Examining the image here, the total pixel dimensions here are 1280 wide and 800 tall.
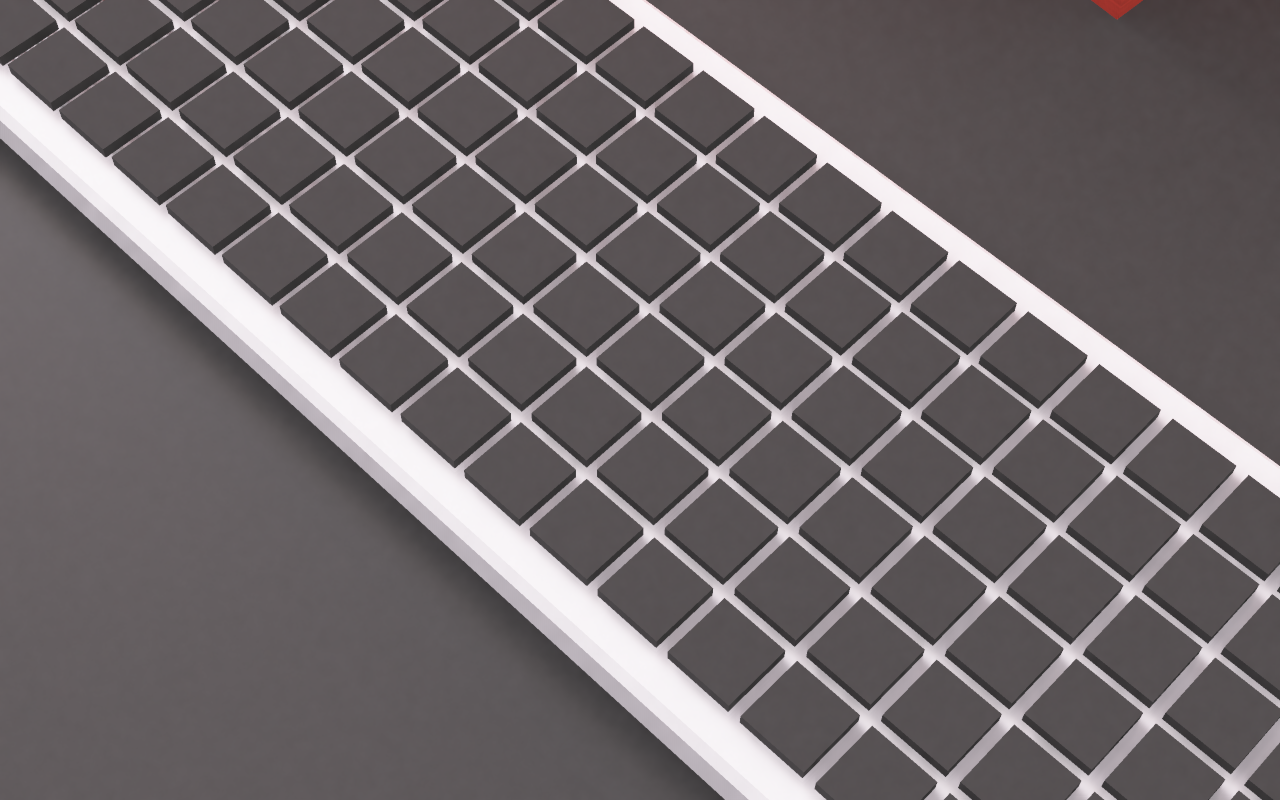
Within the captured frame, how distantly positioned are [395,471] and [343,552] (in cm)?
2.1

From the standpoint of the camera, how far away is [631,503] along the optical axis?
41.0cm

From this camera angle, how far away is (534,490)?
41.0cm

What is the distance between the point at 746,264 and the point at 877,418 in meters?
0.046

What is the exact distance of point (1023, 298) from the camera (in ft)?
1.442

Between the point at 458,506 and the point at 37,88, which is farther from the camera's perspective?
the point at 37,88

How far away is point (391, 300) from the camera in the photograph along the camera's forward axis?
43.7 centimetres

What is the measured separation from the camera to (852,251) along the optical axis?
1.449 ft

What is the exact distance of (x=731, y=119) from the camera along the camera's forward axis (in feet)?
1.511

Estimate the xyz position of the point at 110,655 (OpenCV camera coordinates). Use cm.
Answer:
(-10.6, 5.1, 40.8)

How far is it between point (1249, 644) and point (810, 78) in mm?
175

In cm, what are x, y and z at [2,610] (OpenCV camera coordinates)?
(-12.9, 4.3, 41.3)

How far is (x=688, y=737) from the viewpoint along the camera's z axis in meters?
0.387

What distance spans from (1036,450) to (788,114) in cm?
10.2

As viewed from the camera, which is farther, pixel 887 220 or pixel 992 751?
pixel 887 220

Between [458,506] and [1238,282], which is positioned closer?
[458,506]

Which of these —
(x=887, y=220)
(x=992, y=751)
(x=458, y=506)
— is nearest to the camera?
(x=992, y=751)

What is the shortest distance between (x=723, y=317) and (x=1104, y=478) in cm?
8.6

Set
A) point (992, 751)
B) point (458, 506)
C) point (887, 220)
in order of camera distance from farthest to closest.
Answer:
point (887, 220), point (458, 506), point (992, 751)

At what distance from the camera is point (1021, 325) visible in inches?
17.01

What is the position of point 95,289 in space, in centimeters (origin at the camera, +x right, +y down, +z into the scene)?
(-12.1, -2.5, 45.4)

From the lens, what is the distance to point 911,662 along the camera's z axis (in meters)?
0.391

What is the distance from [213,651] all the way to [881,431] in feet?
0.467
